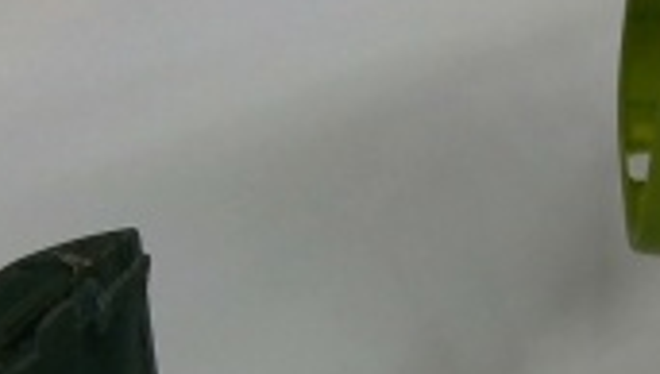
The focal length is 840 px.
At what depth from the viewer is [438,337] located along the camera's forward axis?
208mm

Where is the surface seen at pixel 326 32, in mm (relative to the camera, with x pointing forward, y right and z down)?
(308, 0, -55)

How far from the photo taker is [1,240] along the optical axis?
24.7 cm

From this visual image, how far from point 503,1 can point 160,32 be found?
0.125 metres

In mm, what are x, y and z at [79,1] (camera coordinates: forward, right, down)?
(334, -89, -67)

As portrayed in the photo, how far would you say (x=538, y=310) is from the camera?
210 millimetres

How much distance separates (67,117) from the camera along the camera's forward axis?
28.4cm

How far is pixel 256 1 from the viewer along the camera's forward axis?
32.7 cm

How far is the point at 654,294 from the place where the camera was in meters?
0.210

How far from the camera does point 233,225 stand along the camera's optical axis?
24.3 centimetres

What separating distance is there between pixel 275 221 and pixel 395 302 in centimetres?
4.5

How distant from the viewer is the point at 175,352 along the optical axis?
214 mm

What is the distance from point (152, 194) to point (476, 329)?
0.342ft

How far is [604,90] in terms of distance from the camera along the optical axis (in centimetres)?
27.3

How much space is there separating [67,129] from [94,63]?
3.5 centimetres

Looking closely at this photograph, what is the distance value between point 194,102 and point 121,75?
0.031 meters

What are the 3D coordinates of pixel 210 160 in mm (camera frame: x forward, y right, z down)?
(264, -34, -8)

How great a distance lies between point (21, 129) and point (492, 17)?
0.532 feet
